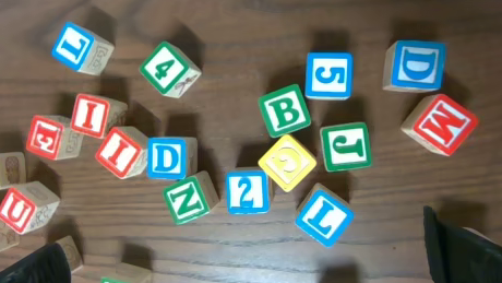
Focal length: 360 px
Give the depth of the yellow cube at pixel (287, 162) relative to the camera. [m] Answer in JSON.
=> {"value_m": 0.247}
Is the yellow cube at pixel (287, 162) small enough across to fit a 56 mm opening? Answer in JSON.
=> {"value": true}
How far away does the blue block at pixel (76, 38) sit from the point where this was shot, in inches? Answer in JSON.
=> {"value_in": 10.9}
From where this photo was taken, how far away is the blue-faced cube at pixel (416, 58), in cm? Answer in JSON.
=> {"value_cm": 22.9}
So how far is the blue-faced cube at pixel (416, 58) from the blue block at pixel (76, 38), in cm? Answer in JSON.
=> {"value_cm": 24.9}
